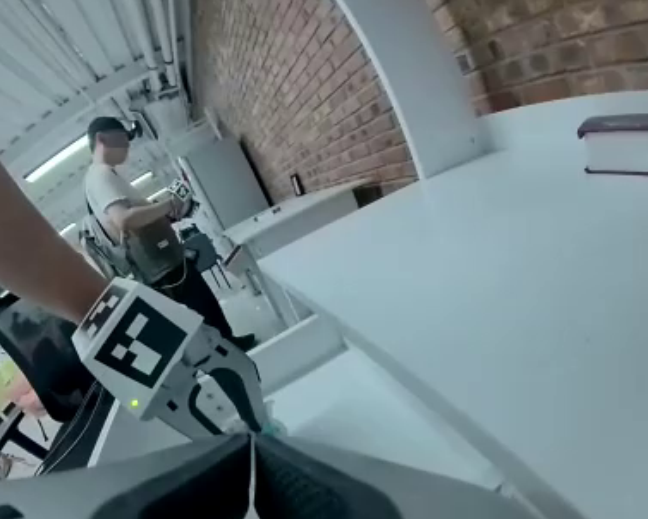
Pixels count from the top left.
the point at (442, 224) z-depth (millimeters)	302
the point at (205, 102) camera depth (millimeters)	2529
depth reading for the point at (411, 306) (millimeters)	187
